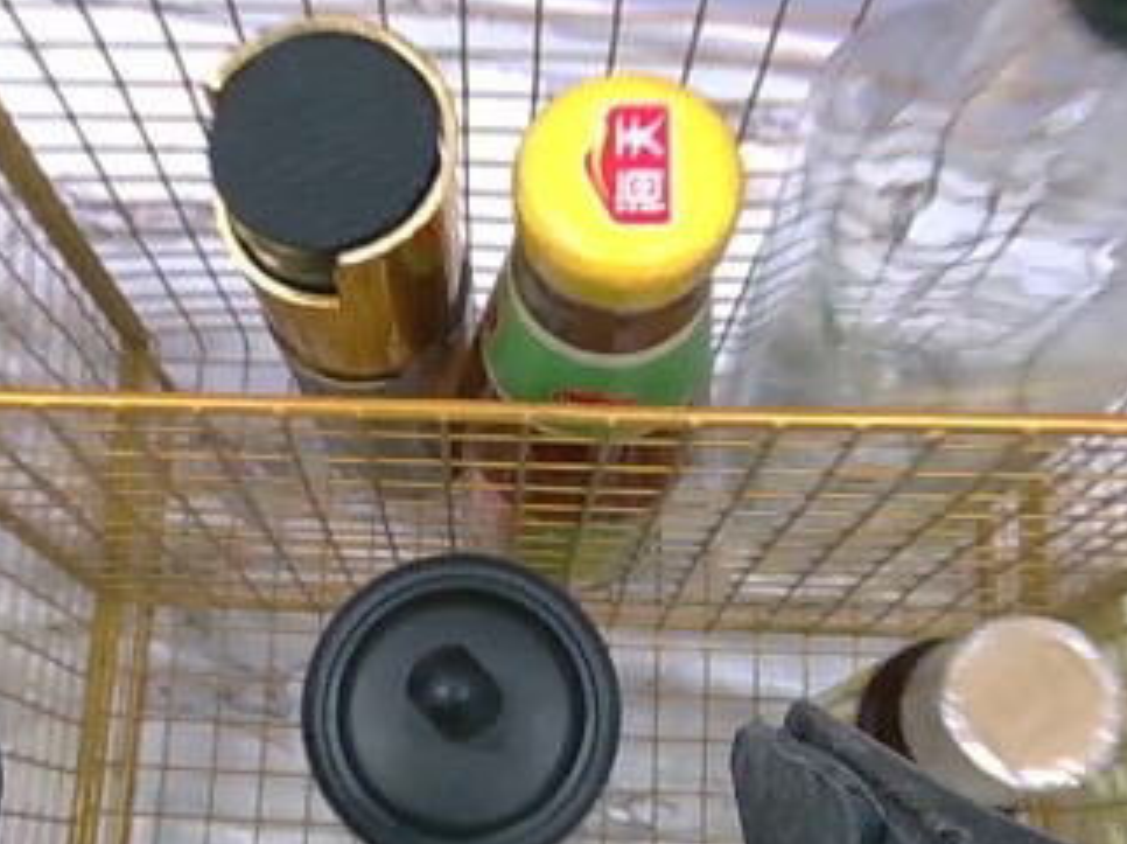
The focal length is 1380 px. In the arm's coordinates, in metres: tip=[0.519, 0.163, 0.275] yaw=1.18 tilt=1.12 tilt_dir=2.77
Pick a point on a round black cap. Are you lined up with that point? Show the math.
Round black cap: at (463, 702)
Going straight down, the gripper lands at: (429, 808)
Offset right in the image ≈ 0.007 m
Offset up in the image ≈ 0.017 m
Image right, in the arm's axes = (cos(yaw), sin(yaw)) = (cos(1.18), sin(1.18)) = (0.381, 0.925)
Image up, in the arm's axes = (-sin(yaw), cos(yaw)) = (-0.925, 0.381)
Move = offset right · image right + offset up · image up = 0.007 · (0.381, 0.925) + 0.017 · (-0.925, 0.381) = (-0.013, 0.013) m
New position = tip + move = (0.519, 0.163) + (-0.013, 0.013) = (0.506, 0.176) m
Length of the move = √((-0.013)² + 0.013²) = 0.018 m
Lined up (within 0.02 m)? 0.018 < 0.02, so yes
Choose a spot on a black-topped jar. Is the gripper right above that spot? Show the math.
Black-topped jar: at (330, 117)
Going straight down, the gripper lands at: (429, 808)
Offset right in the image ≈ -0.010 m
Offset up in the image ≈ 0.103 m
Image right, in the arm's axes = (cos(yaw), sin(yaw)) = (cos(1.18), sin(1.18)) = (0.381, 0.925)
Image up, in the arm's axes = (-sin(yaw), cos(yaw)) = (-0.925, 0.381)
Move = offset right · image right + offset up · image up = -0.010 · (0.381, 0.925) + 0.103 · (-0.925, 0.381) = (-0.099, 0.030) m
New position = tip + move = (0.519, 0.163) + (-0.099, 0.030) = (0.420, 0.193) m
Length of the move = √((-0.099)² + 0.030²) = 0.103 m
Lined up (within 0.02 m)? 0.103 ≥ 0.02, so no
